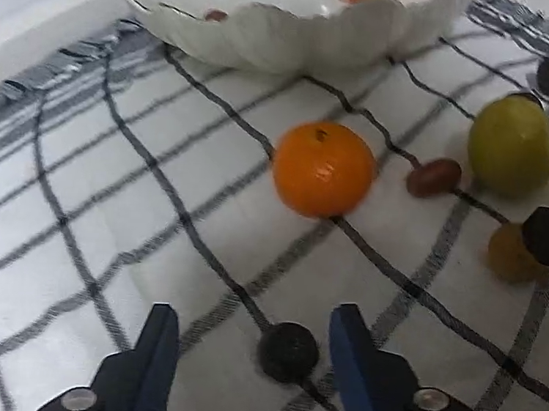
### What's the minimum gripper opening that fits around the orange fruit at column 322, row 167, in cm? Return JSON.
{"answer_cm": 4.4}

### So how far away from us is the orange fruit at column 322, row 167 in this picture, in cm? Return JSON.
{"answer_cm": 18.9}

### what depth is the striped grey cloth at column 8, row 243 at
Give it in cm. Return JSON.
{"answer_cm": 22.6}

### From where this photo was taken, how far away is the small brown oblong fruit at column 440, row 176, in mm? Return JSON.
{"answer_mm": 201}

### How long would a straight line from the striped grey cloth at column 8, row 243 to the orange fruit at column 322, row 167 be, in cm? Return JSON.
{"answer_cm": 17.5}

